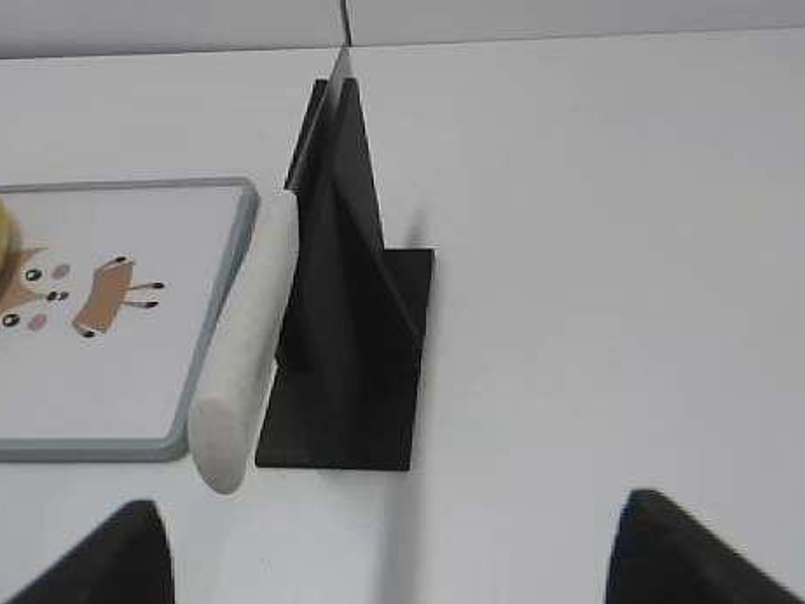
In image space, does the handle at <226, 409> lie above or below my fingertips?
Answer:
Above
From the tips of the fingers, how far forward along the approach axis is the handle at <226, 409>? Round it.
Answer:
14 cm
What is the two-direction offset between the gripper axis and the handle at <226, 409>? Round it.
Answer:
Left 5 cm, down 4 cm
